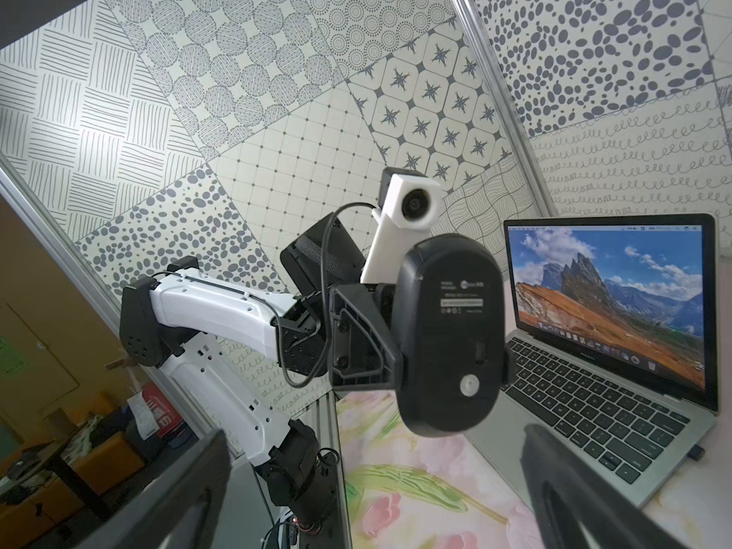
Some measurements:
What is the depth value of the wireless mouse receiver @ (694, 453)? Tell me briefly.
The depth is 12.4 inches.
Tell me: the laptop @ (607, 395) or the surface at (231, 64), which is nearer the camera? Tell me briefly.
The laptop @ (607, 395) is nearer the lens.
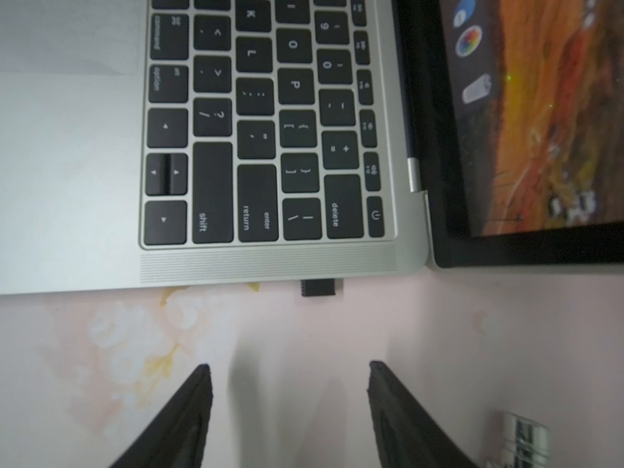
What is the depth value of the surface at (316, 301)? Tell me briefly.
The depth is 4.7 inches.
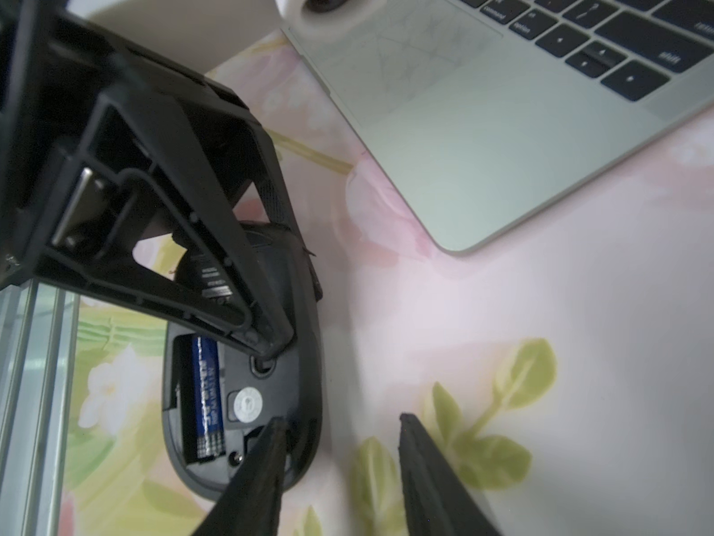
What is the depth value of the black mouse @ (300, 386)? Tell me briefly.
The depth is 4.0 inches.
